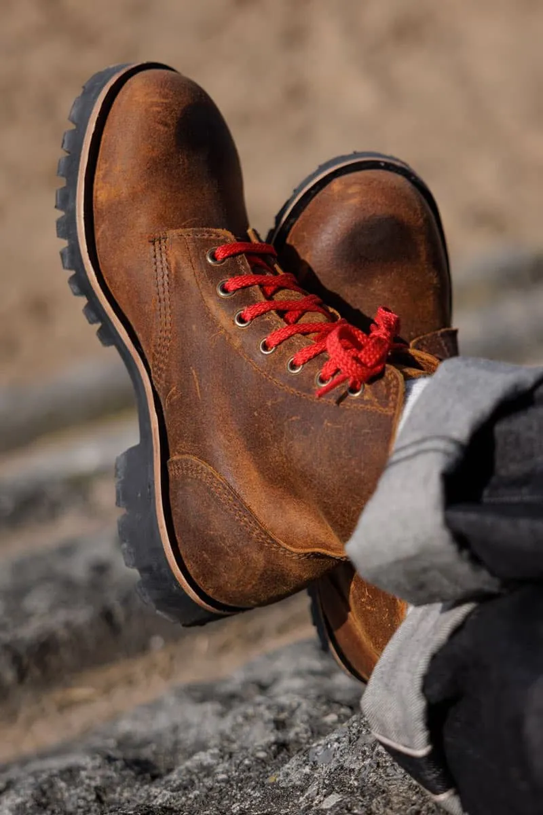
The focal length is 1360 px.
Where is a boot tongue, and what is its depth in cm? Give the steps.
Location: (288, 293)
Edges: (247, 231), (314, 322)
Span in pixels = sqrt((314 - 247)^2 + (322 - 231)^2) = 113 px
Physical span ≈ 6.2 cm
Distance = focal length * physical span / span in pixels = 1360 * 6.2 / 113 = 74.6 cm
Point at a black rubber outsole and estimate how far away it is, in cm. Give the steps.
Location: (141, 454)
Edges: (84, 87), (170, 617)
Span in pixels = sqrt((170 - 84)^2 + (617 - 87)^2) = 537 px
Physical span ≈ 30.1 cm
Distance = focal length * physical span / span in pixels = 1360 * 30.1 / 537 = 76.2 cm
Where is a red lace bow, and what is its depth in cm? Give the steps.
Location: (326, 335)
Edges: (214, 252), (380, 371)
Span in pixels = sqrt((380 - 214)^2 + (371 - 252)^2) = 204 px
Physical span ≈ 10.2 cm
Distance = focal length * physical span / span in pixels = 1360 * 10.2 / 204 = 68.0 cm
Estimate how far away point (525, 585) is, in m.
0.554
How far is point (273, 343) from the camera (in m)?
0.693
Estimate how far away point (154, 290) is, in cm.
75.9
